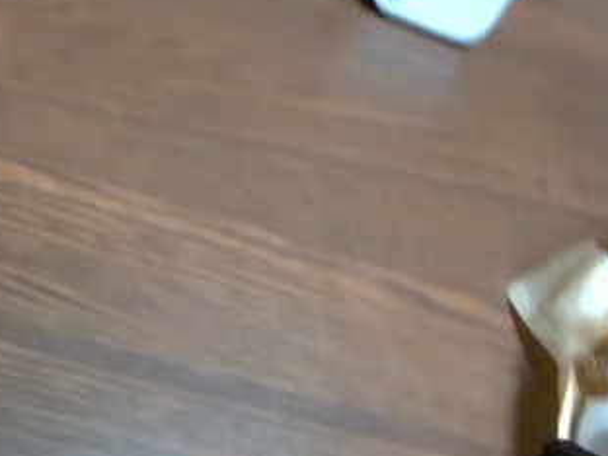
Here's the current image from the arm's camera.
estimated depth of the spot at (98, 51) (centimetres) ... 30.5
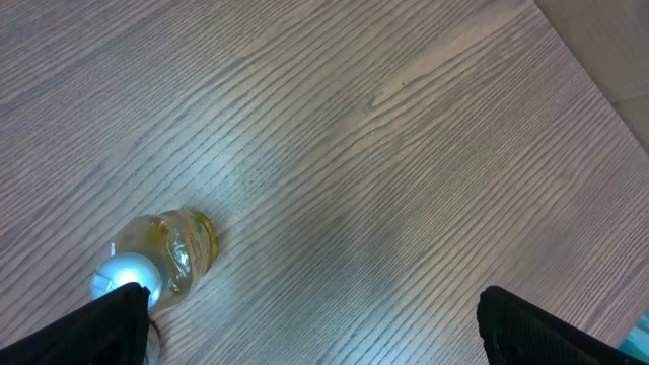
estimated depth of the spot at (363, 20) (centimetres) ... 35.9
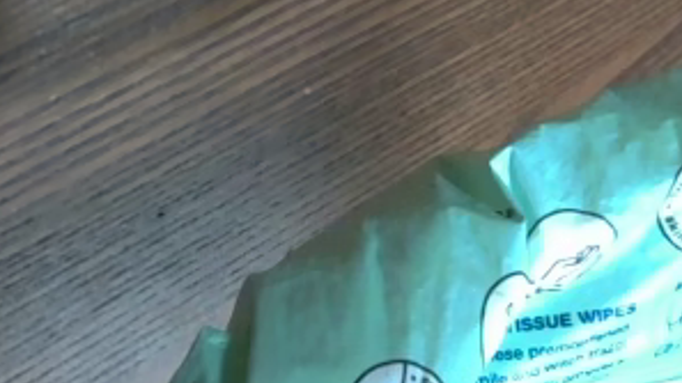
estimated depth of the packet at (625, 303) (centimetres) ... 9.6
